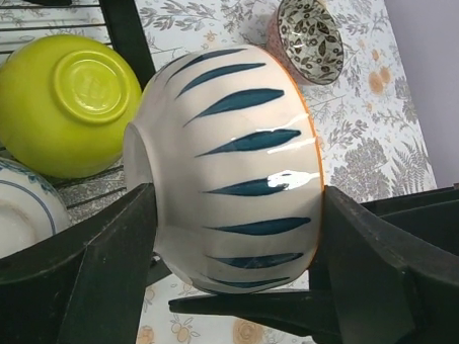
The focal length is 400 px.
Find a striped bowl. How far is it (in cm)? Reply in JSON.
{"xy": [221, 137], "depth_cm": 13.0}
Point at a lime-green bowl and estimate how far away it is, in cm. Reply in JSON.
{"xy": [65, 94], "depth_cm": 25.4}
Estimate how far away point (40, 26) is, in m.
0.333
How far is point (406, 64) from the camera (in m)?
0.759
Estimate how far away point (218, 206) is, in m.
0.131
